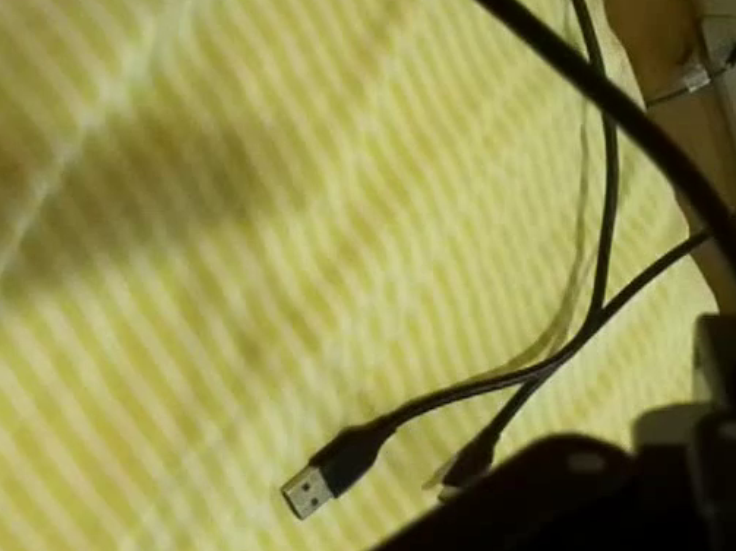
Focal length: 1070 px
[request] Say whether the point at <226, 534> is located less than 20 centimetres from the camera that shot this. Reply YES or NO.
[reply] NO.
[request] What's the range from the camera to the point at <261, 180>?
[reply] Approximately 32.2 centimetres.
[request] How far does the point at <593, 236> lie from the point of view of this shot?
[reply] Approximately 42.3 centimetres.
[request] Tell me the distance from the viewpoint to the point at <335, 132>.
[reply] Approximately 33.6 centimetres.
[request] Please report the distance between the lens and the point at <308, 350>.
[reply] Approximately 34.2 centimetres.
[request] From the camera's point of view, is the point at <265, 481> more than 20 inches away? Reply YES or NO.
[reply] NO.
